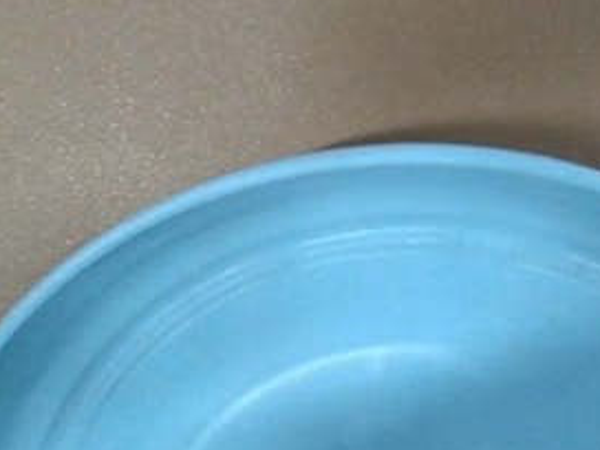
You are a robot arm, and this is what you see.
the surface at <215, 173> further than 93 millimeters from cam Yes
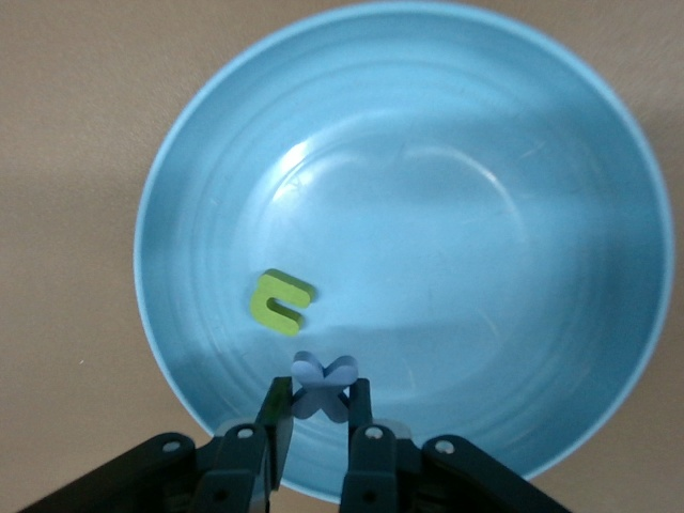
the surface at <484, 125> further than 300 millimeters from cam No
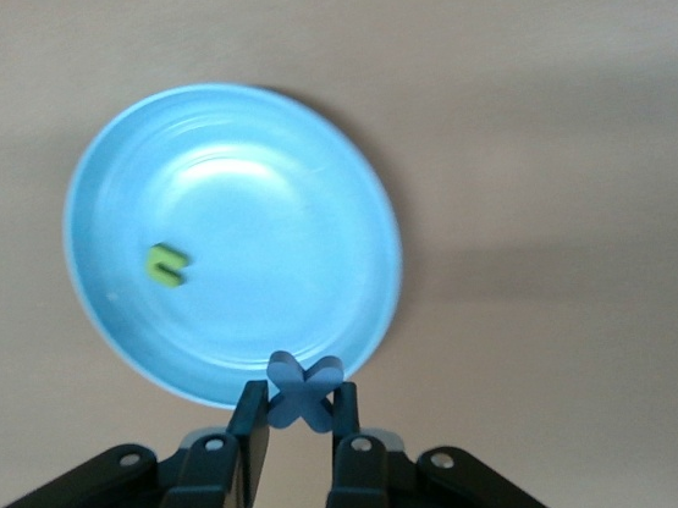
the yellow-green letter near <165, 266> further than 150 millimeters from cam Yes
